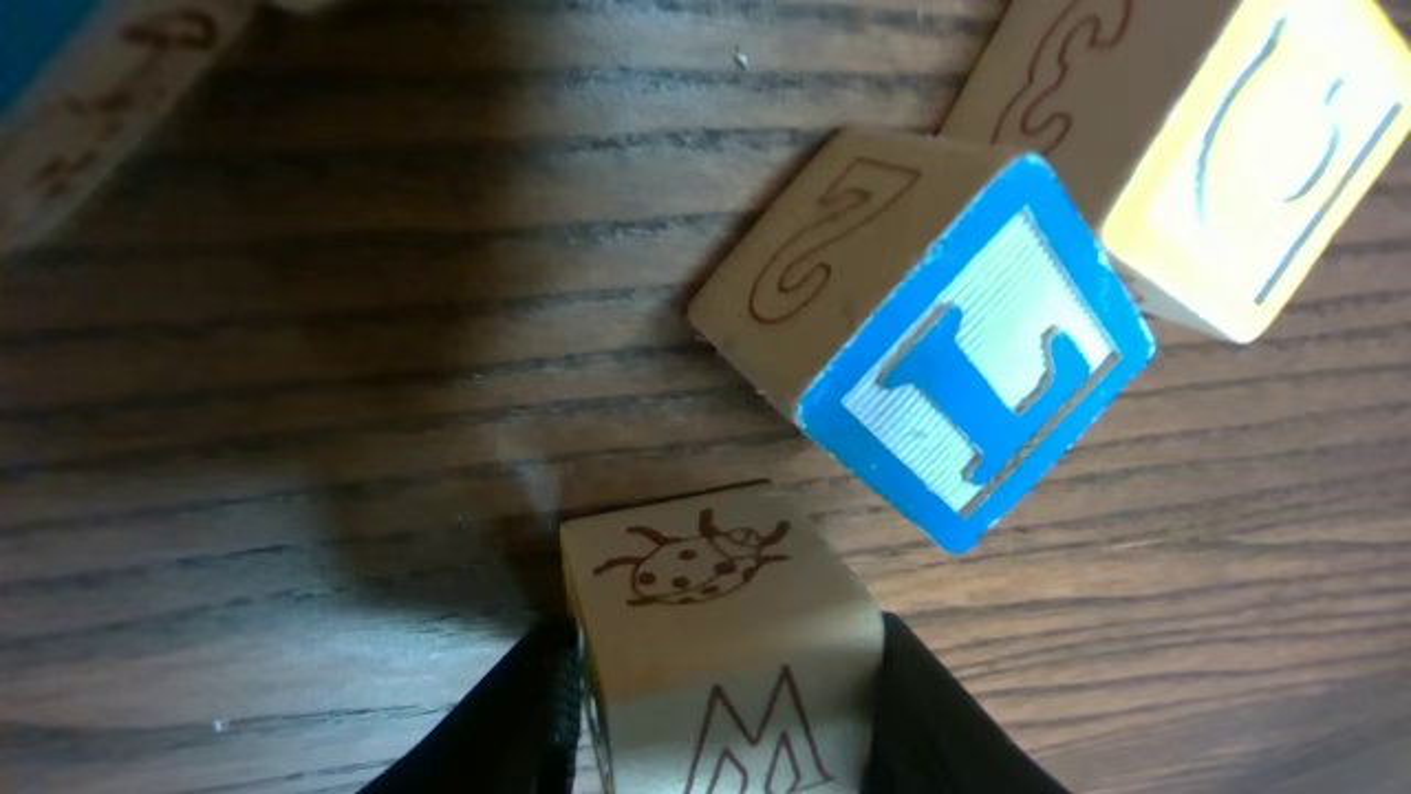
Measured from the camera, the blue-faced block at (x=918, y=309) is 0.06 m away.
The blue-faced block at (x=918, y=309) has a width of 0.04 m.
